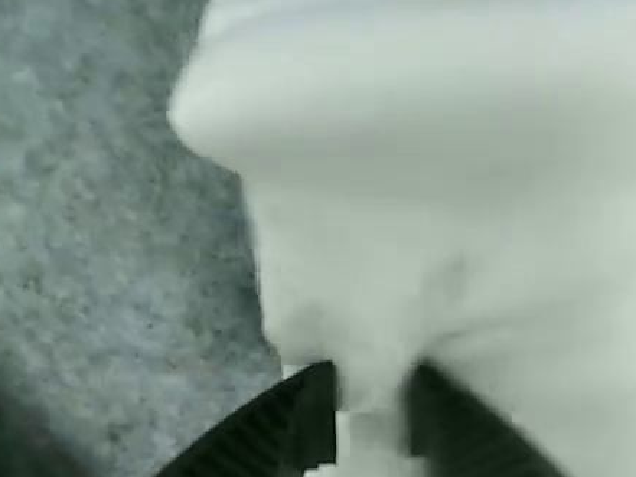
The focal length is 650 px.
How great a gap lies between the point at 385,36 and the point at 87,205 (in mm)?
62

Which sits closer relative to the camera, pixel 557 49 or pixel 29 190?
pixel 557 49

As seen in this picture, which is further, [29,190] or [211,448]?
[29,190]

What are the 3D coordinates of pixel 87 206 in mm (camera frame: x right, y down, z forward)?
(-42, -6, 124)

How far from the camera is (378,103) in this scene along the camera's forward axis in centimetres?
10.5

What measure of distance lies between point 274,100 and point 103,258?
1.83 inches

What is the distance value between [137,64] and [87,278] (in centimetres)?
4.1

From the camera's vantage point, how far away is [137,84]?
118 mm

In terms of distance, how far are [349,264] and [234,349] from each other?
0.030m

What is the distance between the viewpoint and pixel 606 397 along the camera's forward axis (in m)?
0.116

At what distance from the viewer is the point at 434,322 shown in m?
0.117

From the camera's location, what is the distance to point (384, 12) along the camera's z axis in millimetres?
104

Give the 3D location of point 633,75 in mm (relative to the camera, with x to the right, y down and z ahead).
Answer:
(49, -26, 100)

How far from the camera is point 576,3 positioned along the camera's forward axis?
0.333 ft

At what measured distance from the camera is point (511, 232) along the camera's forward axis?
4.39 inches

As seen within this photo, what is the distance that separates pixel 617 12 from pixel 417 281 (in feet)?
0.176

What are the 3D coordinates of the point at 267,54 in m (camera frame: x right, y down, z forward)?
(-0.008, -0.029, 0.106)

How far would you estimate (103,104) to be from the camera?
0.391 feet

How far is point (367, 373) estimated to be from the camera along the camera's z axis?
0.121 meters

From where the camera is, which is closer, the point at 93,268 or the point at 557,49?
the point at 557,49

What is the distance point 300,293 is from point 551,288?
4.5cm
